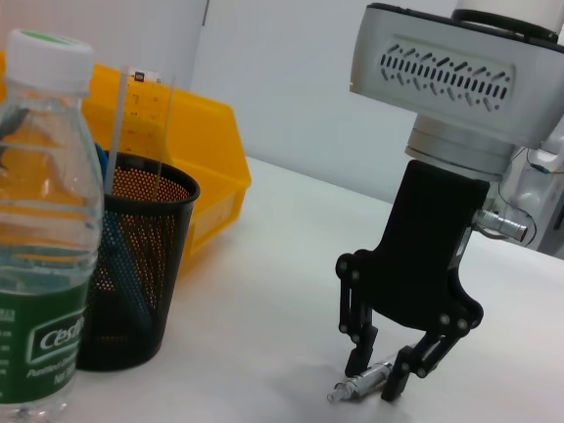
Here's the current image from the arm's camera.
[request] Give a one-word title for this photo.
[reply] Robotics
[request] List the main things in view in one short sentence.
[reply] There is a plastic bottle with a green label, a black mesh cup, a yellow bin, a robot gripper and a small silvery object on a white surface.
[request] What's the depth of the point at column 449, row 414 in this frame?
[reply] 15.1 inches.
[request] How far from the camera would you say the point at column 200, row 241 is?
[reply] 17.9 inches.
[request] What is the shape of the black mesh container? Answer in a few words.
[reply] Round, like a cup
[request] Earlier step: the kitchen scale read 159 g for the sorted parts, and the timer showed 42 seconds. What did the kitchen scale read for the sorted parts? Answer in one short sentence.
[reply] The kitchen scale read 159 g.
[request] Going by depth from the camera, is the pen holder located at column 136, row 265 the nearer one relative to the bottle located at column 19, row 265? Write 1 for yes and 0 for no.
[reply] 0
